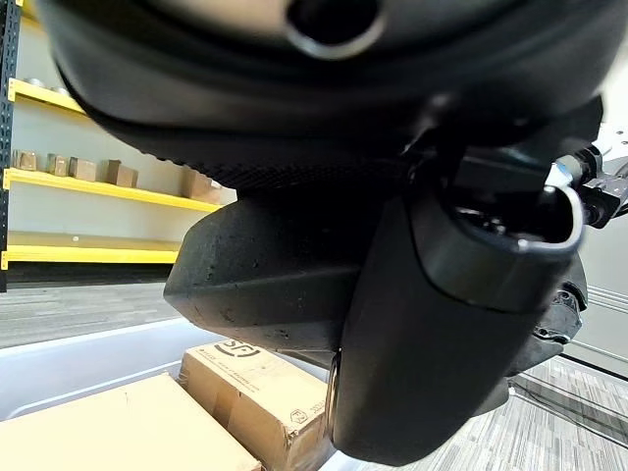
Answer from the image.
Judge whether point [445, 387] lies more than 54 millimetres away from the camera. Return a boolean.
true
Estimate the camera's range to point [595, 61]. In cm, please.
4.3 centimetres
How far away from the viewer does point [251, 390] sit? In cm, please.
50.3 centimetres
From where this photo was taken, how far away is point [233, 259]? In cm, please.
10.3 centimetres
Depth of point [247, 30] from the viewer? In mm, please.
44 millimetres
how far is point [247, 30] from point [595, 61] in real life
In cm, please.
5.1 centimetres
